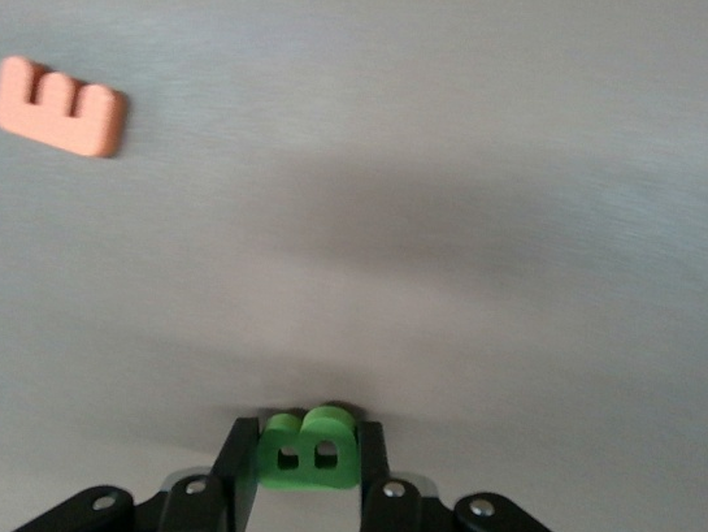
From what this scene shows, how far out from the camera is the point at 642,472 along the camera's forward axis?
0.164 meters

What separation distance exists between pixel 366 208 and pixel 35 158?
0.100m

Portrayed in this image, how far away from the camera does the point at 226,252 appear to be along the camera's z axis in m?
0.151

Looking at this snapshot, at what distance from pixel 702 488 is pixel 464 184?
12.7 centimetres

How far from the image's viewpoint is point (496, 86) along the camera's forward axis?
14.0cm

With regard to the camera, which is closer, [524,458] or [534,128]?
[534,128]

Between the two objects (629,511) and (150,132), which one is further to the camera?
(629,511)

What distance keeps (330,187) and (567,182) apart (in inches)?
2.65

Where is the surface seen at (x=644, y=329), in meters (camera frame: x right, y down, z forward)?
(0.088, 0.019, 0.153)

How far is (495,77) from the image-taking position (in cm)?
13.9

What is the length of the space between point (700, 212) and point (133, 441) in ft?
0.622

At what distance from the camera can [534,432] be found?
161 millimetres

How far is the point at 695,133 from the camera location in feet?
0.464

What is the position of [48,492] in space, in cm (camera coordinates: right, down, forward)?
(-10.7, 7.9, 17.1)

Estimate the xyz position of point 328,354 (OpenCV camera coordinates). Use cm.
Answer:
(-0.8, 2.8, 15.7)

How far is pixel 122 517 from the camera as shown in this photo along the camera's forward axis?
10.5cm

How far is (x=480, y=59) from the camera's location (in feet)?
0.454

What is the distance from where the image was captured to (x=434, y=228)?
0.487ft

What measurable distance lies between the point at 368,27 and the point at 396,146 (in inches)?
1.28

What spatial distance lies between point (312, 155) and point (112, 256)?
6.9 centimetres
